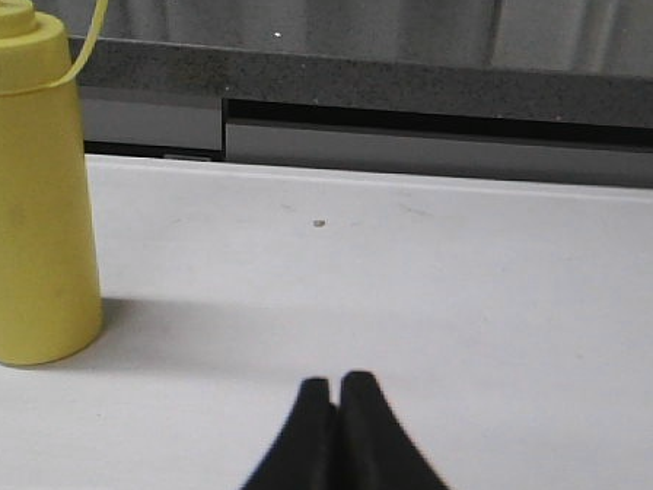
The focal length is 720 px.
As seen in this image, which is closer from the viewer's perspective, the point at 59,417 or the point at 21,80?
the point at 21,80

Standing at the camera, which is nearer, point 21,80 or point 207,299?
point 21,80

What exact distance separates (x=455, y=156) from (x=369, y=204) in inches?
3.87

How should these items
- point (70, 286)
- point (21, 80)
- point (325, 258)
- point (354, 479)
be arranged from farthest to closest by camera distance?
point (325, 258) → point (70, 286) → point (21, 80) → point (354, 479)

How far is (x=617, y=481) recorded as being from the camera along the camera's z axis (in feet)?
1.065

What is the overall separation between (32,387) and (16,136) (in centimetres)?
12.6

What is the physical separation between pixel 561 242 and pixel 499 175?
0.109 metres

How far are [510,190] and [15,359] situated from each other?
0.383m

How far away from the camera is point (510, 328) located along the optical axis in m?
0.419

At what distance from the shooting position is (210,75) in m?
0.545

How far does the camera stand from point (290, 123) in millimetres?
596

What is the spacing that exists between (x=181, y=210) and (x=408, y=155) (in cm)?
19.3

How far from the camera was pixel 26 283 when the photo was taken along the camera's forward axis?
0.342m

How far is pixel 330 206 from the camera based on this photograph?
1.756 ft

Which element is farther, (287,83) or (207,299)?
(287,83)

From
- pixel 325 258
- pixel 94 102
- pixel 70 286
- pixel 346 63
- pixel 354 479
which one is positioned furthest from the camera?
pixel 94 102

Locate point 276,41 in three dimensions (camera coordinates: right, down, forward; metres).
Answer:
(-0.039, -0.159, 0.562)

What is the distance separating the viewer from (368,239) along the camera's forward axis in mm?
497

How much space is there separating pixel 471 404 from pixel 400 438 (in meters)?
0.283

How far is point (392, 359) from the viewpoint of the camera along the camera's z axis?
38.9cm

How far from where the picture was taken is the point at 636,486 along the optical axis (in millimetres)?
323

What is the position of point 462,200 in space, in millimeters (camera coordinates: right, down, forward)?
(106, -35, 555)

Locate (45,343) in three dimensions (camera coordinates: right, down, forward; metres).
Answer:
(-0.140, 0.049, 0.363)
